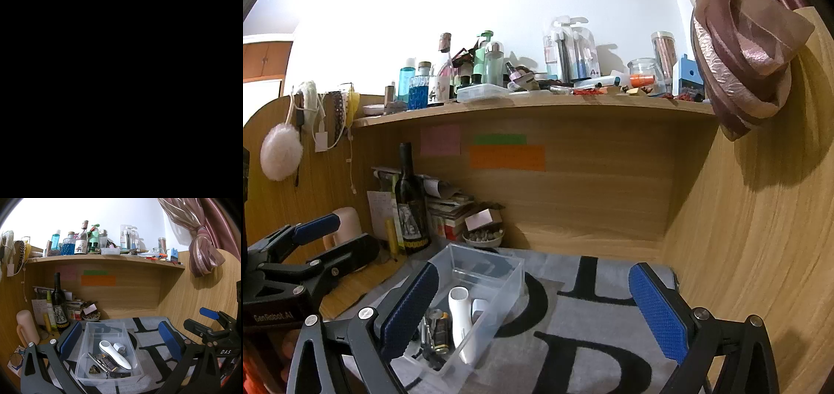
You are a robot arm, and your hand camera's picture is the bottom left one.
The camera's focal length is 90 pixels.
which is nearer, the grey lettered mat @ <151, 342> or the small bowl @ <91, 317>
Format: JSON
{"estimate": "grey lettered mat"}

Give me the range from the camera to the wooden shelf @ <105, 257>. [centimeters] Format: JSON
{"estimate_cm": 29.7}

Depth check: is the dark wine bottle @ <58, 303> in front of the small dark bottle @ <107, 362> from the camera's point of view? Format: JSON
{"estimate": false}

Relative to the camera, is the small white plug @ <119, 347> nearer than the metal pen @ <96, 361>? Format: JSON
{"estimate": false}

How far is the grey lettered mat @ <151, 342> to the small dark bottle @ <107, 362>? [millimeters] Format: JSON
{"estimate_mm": 213}

